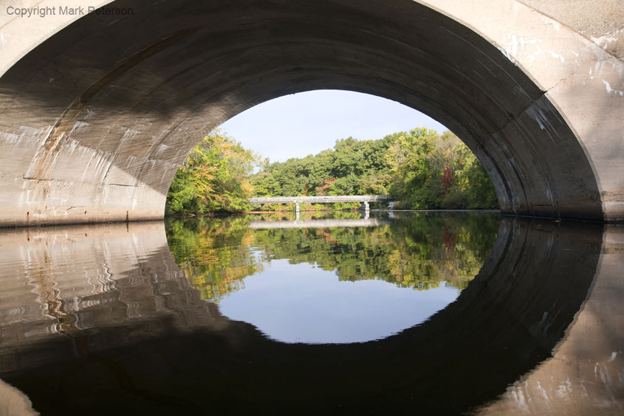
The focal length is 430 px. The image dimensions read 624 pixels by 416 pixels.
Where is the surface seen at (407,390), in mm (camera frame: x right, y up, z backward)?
(524, -1001, -2373)

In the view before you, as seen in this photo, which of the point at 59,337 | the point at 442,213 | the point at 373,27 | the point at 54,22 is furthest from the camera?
the point at 442,213

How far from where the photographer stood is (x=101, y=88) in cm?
1351

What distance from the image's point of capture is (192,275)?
625 cm

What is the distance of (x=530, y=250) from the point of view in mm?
8039

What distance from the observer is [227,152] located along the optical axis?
141ft

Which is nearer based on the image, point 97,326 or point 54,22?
point 97,326

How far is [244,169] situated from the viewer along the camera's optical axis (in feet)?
155

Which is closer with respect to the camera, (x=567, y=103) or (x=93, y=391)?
(x=93, y=391)

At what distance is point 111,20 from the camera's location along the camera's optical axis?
32.7 feet

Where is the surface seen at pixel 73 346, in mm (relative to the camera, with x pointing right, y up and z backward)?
(-1742, -1015, -3174)

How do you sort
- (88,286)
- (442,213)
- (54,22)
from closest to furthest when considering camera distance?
(88,286)
(54,22)
(442,213)

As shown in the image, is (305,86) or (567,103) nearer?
(567,103)

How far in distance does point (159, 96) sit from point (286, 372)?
50.8ft

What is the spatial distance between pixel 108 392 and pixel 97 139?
1596 centimetres

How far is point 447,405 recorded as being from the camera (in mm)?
2195

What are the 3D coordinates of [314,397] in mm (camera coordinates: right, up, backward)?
(12, -1023, -2342)

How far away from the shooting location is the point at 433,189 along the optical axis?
4547 cm

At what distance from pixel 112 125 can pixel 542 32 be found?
46.6 ft

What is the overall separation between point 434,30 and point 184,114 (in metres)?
12.6

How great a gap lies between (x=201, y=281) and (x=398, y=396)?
3951 millimetres

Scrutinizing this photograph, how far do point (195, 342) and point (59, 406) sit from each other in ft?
3.56

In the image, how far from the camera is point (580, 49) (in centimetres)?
916
